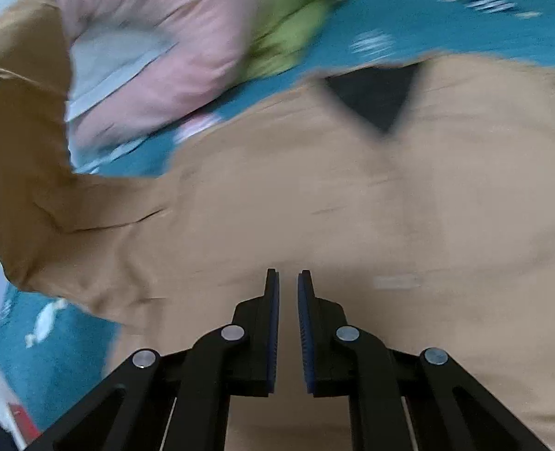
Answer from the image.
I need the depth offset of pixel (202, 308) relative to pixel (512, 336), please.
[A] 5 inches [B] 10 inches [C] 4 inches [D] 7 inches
C
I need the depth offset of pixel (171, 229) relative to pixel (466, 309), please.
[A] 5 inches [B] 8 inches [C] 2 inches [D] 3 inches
A
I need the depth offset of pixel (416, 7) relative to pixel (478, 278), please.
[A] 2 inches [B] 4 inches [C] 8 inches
C
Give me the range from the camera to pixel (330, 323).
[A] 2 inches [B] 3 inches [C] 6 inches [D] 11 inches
B
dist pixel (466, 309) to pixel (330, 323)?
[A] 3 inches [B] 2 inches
A
